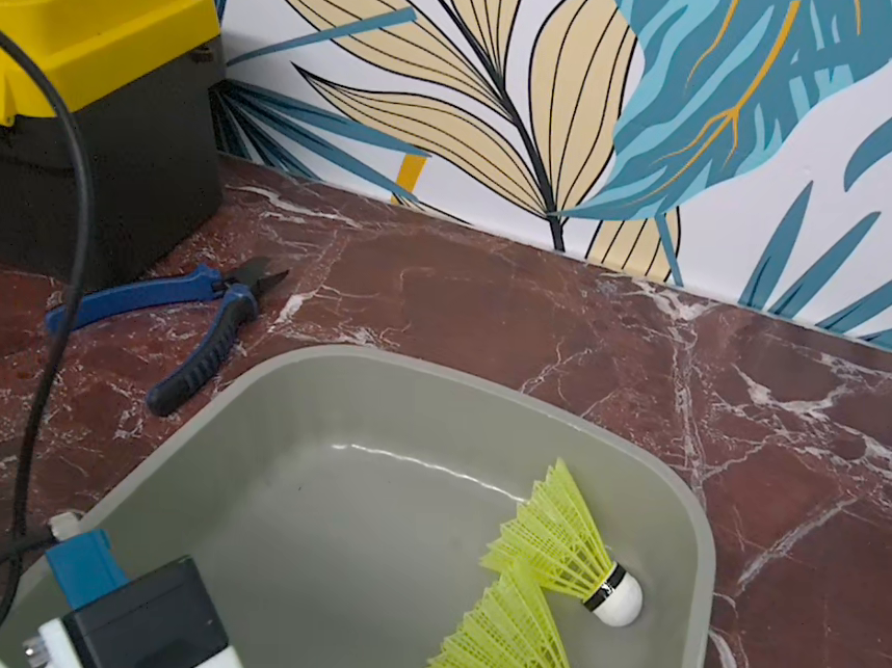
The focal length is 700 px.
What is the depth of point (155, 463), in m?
0.321
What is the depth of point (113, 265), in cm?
48.1
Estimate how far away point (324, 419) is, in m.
0.407
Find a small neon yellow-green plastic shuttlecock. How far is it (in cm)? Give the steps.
Pixel: (545, 544)
Edges: (519, 510), (639, 585)
Span in the image = sqrt((639 - 519)^2 + (585 - 510)^2) = 142 px
Actual span ≈ 7.0 cm
Distance = focal length * actual span / span in the image = 700 * 7.0 / 142 = 34.5 cm
